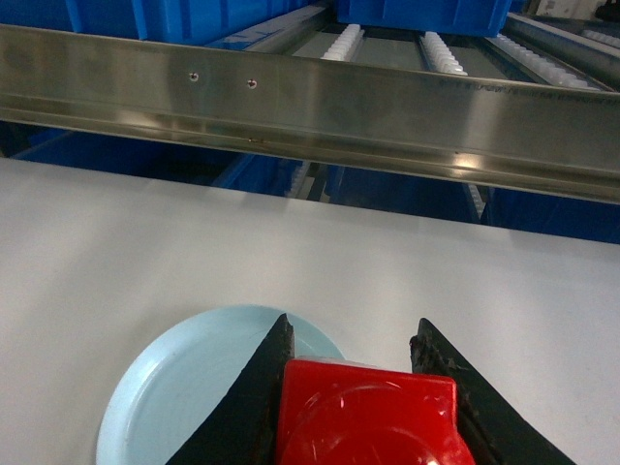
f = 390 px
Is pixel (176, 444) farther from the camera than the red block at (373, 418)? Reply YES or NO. YES
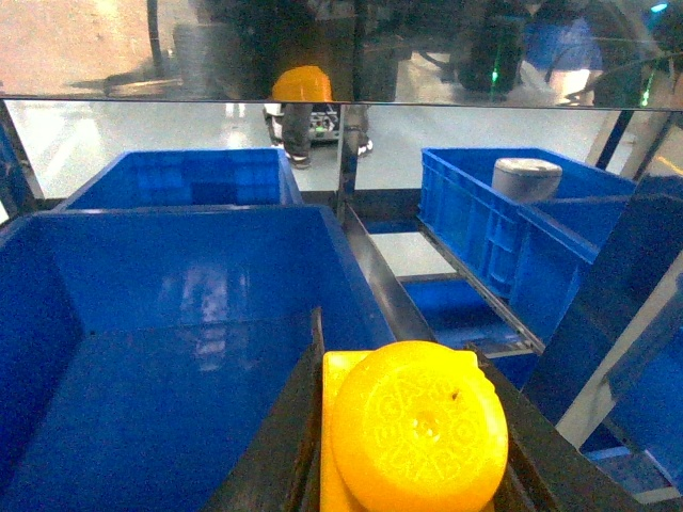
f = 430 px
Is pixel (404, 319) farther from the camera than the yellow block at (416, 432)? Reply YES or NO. YES
